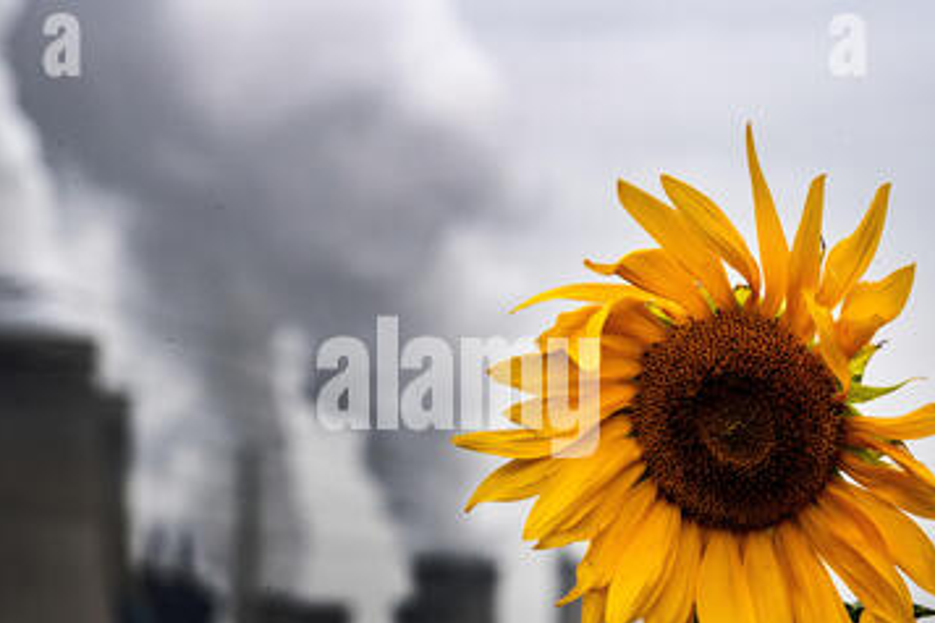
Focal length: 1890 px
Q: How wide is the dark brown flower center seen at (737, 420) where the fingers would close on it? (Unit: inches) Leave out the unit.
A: 3.1
